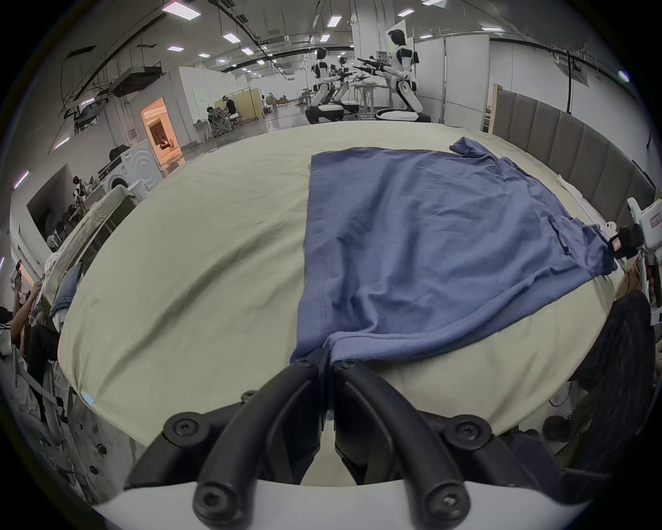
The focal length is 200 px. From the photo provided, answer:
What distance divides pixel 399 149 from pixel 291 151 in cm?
29.7

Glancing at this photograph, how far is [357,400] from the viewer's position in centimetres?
7.1

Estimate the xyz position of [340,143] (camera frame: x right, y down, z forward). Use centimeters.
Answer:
(2.6, -36.8, 51.3)

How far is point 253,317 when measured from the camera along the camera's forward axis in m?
0.169

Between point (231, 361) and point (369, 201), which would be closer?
point (231, 361)

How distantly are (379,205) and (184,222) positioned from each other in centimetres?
36.0

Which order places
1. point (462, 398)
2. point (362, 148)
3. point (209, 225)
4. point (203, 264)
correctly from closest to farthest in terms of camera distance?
point (462, 398) < point (203, 264) < point (209, 225) < point (362, 148)

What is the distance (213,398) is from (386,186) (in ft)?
1.127

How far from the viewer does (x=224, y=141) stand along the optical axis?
12.954 ft

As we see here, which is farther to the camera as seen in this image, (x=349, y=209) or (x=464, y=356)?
(x=349, y=209)

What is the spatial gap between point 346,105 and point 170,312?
5.162 metres

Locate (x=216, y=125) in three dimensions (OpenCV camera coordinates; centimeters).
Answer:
(-368.9, -450.8, 450.3)

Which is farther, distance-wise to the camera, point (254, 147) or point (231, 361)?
point (254, 147)

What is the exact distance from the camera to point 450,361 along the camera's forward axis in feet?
0.395

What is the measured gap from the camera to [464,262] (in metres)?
0.156

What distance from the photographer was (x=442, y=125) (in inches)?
31.70

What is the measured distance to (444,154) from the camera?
0.400 m

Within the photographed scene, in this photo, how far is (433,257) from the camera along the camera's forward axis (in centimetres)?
16.7

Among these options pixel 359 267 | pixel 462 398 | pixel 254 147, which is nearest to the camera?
pixel 462 398

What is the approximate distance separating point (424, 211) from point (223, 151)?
91.5 centimetres

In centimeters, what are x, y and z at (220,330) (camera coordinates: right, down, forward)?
(-10.6, 6.2, 16.1)

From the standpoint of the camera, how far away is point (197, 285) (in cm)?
20.0

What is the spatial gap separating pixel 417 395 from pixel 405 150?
0.490m
